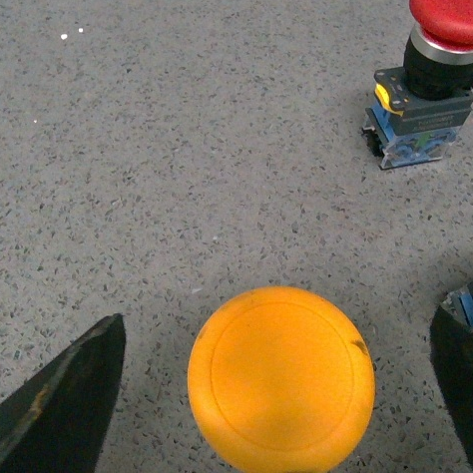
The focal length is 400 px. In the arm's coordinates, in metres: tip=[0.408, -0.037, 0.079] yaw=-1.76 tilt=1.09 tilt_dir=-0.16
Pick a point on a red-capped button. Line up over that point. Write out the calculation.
Red-capped button: pixel (472, 19)
Going straight down, the gripper lands at: (268, 323)
Offset right in the picture ≈ 0.071 m
Offset up in the picture ≈ 0.099 m
Picture right, in the arm's axes = (cos(yaw), sin(yaw)) = (cos(-1.76), sin(-1.76)) = (-0.188, -0.982)
Picture up, in the arm's axes = (-sin(yaw), cos(yaw)) = (0.982, -0.188)
Move = offset right · picture right + offset up · picture up = 0.071 · (-0.188, -0.982) + 0.099 · (0.982, -0.188) = (0.084, -0.088) m
New position = tip + move = (0.408, -0.037) + (0.084, -0.088) = (0.492, -0.125) m
Distance to move = √(0.084² + (-0.088)²) = 0.122 m
Lined up already (within 0.02 m)? 0.122 ≥ 0.02, so no
